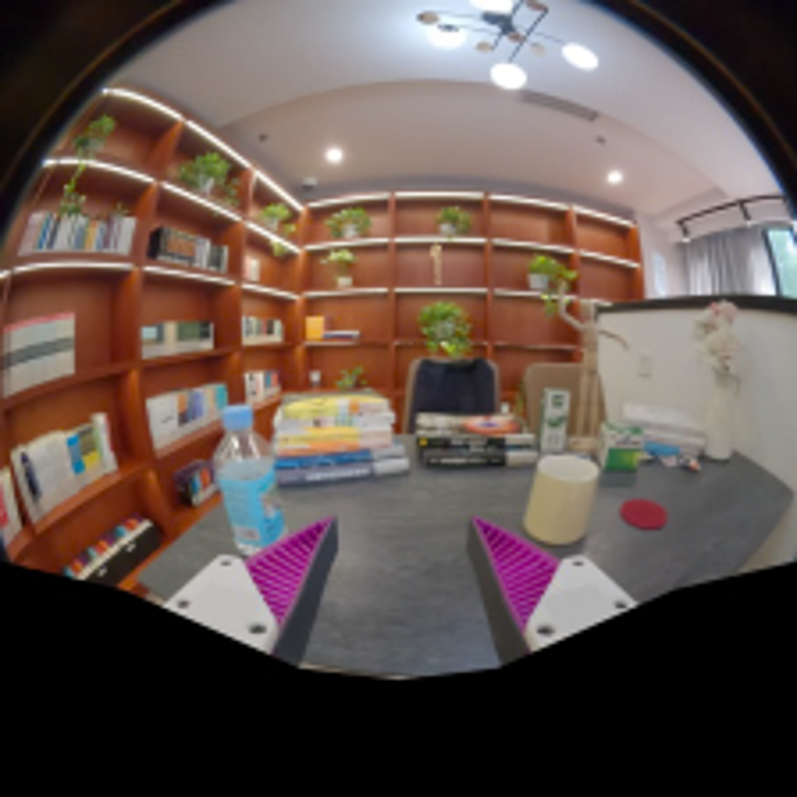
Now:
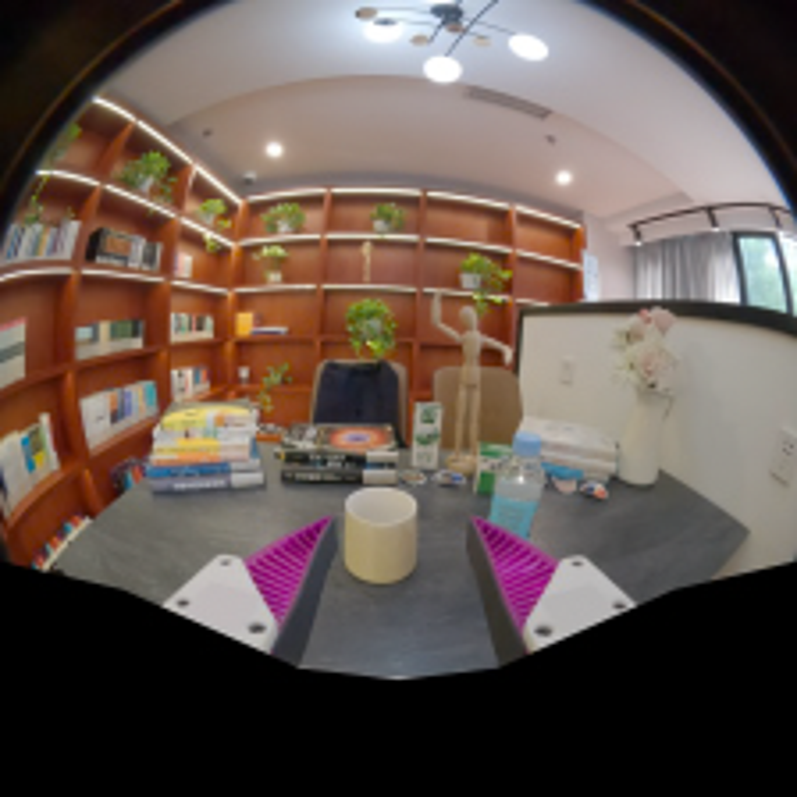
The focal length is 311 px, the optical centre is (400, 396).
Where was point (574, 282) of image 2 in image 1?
[633, 280]
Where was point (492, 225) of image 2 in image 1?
[552, 226]
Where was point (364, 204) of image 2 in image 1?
[428, 208]
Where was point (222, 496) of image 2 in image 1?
[366, 484]
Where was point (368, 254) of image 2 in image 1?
[437, 257]
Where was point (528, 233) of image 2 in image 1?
[586, 232]
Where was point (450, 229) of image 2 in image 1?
[514, 231]
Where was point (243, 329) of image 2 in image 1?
[314, 332]
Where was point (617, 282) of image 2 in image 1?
[671, 280]
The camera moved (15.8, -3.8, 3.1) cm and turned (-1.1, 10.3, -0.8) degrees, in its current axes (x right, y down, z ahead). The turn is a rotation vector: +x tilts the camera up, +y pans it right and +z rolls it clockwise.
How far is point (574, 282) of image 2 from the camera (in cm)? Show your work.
In image 1: (633, 280)
Lens distortion: too large to triangulate
Estimated depth ≈ 248.4 cm
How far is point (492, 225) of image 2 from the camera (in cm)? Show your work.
In image 1: (552, 226)
Lens distortion: too large to triangulate
Estimated depth ≈ 243.5 cm
